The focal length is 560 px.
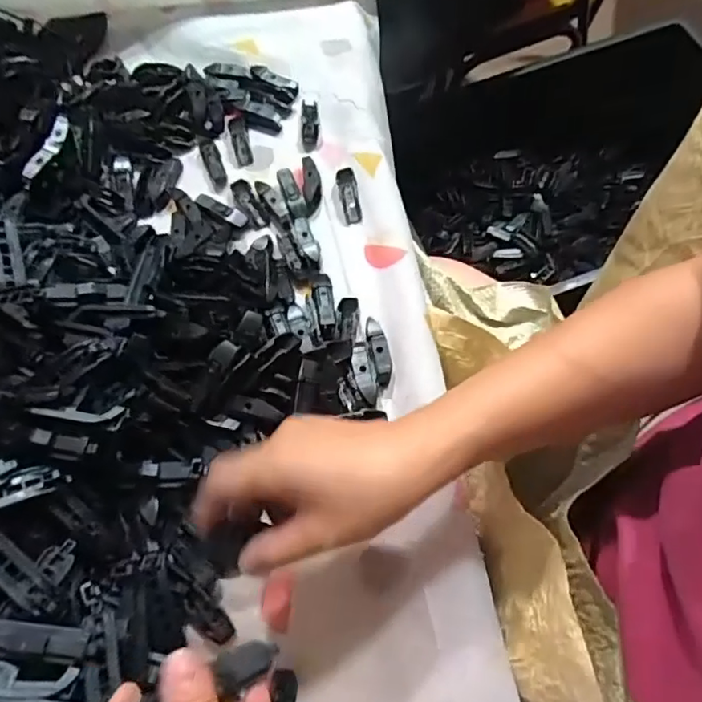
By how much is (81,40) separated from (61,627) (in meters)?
0.576

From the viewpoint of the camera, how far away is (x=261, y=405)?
1.316ft

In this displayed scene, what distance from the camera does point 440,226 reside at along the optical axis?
928 mm

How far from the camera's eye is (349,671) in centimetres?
33.7

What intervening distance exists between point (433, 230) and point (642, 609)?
2.323ft

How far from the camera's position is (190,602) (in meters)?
0.364

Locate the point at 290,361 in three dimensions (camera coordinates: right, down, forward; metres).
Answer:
(-0.044, 0.007, 0.415)

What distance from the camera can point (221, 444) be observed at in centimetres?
40.5

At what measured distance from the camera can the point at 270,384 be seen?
40.6 centimetres

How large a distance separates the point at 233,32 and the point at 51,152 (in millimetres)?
223

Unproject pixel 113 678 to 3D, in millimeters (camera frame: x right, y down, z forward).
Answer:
(-133, 184, 321)

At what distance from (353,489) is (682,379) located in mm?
193

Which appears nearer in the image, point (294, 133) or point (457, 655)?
point (457, 655)

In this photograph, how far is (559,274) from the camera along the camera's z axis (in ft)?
2.819

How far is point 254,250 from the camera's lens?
0.461 metres

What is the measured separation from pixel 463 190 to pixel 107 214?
2.074 ft

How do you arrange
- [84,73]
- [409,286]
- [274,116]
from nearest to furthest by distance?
[409,286]
[274,116]
[84,73]

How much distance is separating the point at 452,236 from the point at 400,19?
1.066 feet

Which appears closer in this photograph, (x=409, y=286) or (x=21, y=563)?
(x=21, y=563)

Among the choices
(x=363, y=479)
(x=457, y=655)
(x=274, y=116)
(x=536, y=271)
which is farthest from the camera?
(x=536, y=271)

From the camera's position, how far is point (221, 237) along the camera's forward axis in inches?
19.39

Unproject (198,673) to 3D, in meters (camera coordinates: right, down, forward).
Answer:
(-0.066, 0.139, 0.245)

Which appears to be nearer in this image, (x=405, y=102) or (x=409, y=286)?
(x=409, y=286)
